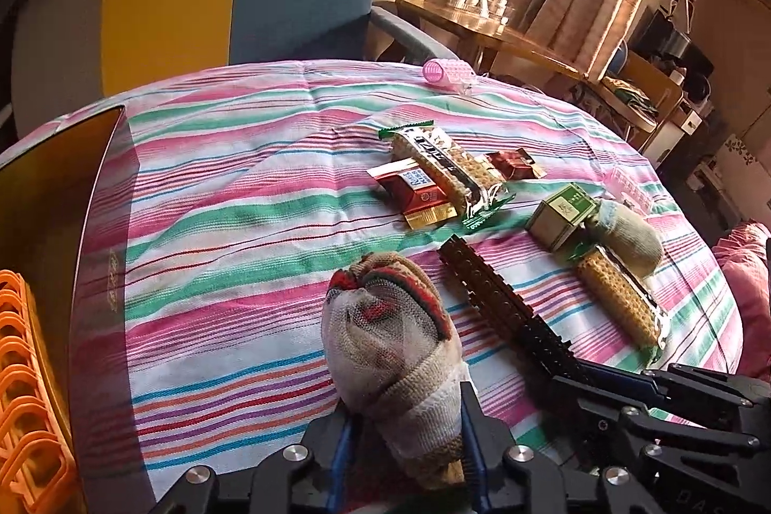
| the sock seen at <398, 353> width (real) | 43 mm |
